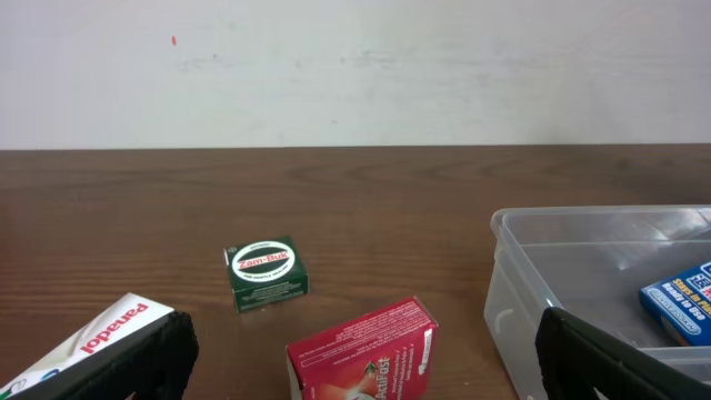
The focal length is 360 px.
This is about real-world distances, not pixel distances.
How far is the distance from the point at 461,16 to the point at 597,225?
384 millimetres

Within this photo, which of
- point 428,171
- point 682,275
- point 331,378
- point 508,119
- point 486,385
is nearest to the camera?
point 331,378

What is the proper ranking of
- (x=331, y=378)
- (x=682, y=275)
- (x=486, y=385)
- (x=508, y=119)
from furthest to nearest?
(x=508, y=119), (x=682, y=275), (x=486, y=385), (x=331, y=378)

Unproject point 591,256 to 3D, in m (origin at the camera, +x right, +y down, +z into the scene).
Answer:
(0.191, 0.046, 0.294)

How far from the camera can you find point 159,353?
7.9 centimetres

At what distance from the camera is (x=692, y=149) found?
25.68 inches

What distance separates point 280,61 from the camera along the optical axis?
54.2 centimetres

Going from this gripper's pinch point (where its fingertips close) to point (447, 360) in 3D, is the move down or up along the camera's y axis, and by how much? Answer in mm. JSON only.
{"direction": "down", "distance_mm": 88}

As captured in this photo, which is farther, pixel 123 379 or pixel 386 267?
pixel 386 267

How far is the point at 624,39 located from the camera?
1.844ft

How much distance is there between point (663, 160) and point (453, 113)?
367 mm

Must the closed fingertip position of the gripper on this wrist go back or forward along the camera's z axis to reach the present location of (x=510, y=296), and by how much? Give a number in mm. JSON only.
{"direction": "forward", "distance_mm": 150}

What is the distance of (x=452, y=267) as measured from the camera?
36.5 centimetres

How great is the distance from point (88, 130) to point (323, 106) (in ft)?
1.24

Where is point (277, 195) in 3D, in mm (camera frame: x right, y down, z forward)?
(-108, -8, 476)

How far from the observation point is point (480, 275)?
14.04 inches

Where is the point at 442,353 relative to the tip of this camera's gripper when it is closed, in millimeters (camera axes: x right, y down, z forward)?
(66, 85, 184)

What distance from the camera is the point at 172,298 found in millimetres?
318

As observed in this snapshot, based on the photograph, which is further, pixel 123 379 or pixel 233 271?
pixel 233 271

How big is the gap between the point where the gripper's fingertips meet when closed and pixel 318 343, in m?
0.12

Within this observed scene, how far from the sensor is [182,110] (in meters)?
0.57

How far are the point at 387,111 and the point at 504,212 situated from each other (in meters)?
0.37

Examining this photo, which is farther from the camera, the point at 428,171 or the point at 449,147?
the point at 449,147

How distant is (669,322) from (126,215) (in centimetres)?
54.5

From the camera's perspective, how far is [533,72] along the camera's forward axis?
57.8 cm

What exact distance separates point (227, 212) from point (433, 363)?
293 mm

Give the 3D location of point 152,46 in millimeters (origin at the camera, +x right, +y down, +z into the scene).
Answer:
(-299, -224, 518)
